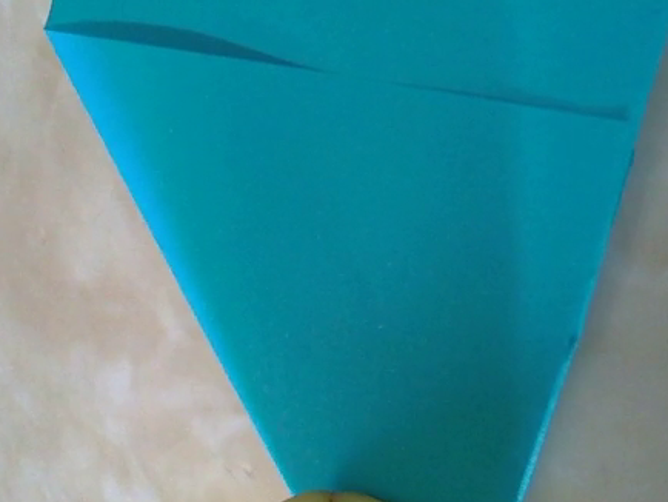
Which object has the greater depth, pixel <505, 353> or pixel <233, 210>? pixel <233, 210>
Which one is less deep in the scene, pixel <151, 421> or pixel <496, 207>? pixel <496, 207>
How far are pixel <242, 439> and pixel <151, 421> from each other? approx. 0.024 metres
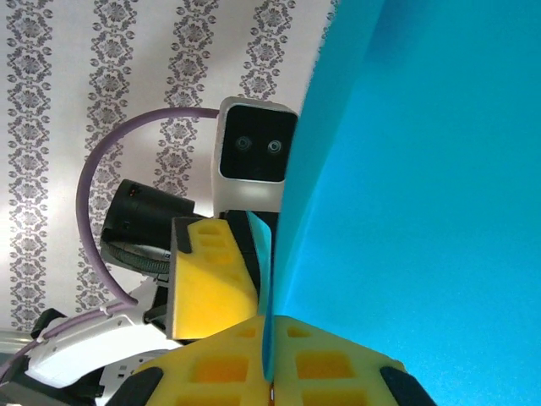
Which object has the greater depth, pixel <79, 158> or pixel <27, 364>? pixel <79, 158>
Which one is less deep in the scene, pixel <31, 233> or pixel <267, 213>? pixel <267, 213>
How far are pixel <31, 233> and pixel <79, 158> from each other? approx. 0.189 metres
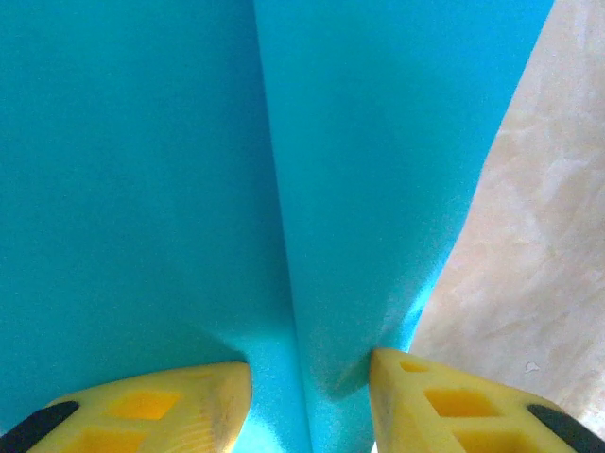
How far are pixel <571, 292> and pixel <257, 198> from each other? approx. 0.129 metres
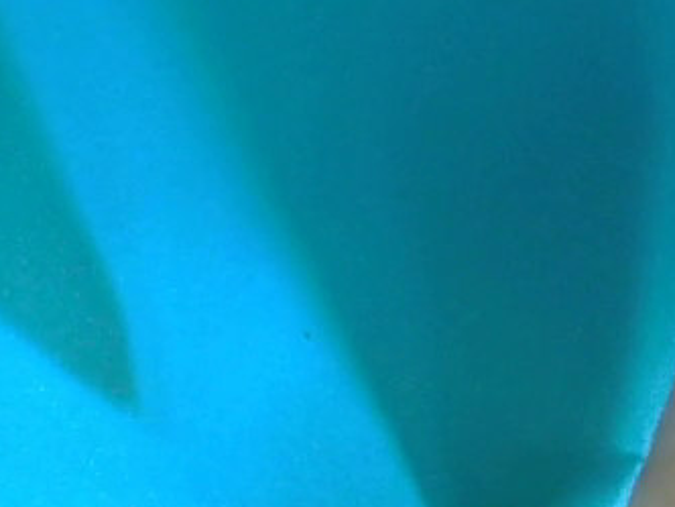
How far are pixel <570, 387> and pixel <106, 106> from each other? approx. 0.061 metres
